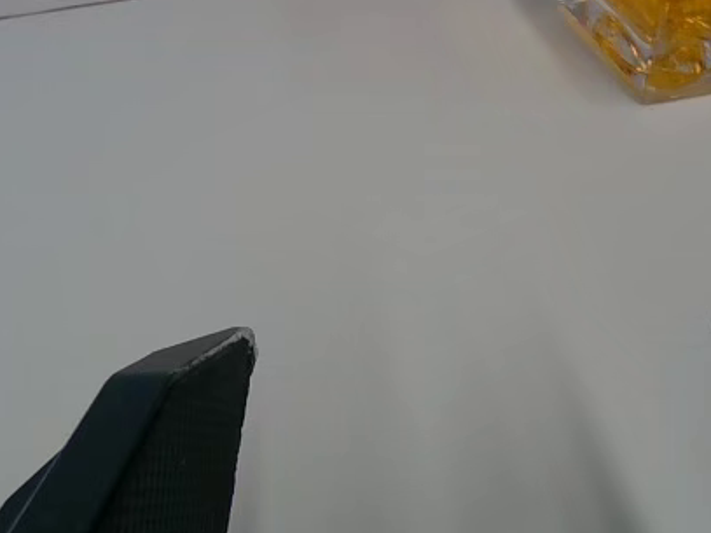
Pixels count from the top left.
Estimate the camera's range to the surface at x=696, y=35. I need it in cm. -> approximately 23.3 cm
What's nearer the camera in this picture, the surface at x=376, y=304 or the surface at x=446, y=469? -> the surface at x=446, y=469
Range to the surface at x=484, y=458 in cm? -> approximately 15.3 cm
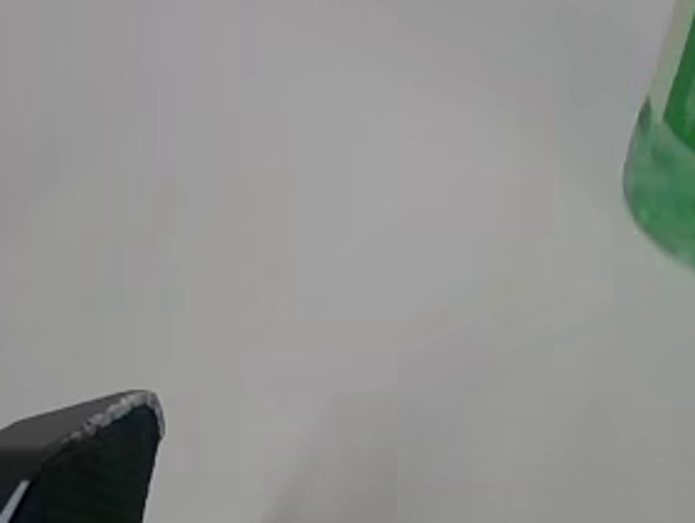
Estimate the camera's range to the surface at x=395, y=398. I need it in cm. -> approximately 16.5 cm
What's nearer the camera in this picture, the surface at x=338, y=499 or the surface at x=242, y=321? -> the surface at x=338, y=499
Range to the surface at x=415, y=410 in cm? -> approximately 16.3 cm
